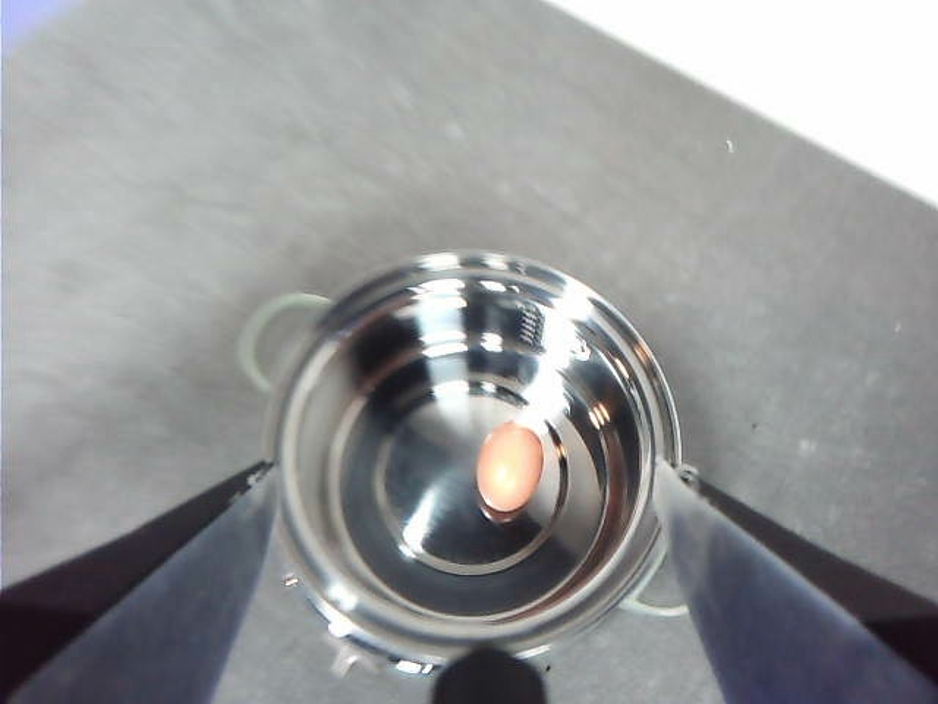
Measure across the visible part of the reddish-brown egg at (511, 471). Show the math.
Real span ≈ 4.0 cm
Edges: (477, 471), (541, 471)
Apparent span = 541 − 477 = 64 px
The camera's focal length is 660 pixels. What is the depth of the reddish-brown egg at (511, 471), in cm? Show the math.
Distance from the camera = focal length × real span / apparent span = 660 × 4.0 / 64 = 41.2 cm
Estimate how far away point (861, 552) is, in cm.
46.8
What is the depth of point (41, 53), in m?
0.656
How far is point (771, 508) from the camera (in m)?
0.480
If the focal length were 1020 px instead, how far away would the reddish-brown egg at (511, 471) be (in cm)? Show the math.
Distance from the camera = focal length × real span / apparent span = 1020 × 4.0 / 64 = 63.8 cm
